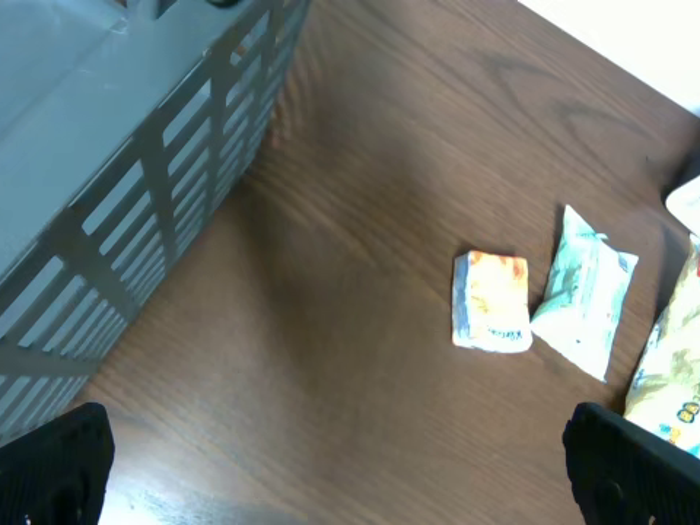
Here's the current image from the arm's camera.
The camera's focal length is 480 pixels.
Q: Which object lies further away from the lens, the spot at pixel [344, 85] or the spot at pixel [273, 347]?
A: That's the spot at pixel [344, 85].
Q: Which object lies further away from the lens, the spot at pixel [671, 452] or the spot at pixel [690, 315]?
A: That's the spot at pixel [690, 315].
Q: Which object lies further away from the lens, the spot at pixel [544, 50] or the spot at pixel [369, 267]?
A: That's the spot at pixel [544, 50].
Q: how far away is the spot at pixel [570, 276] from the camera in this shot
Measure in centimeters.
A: The spot at pixel [570, 276] sits about 39.2 centimeters away.
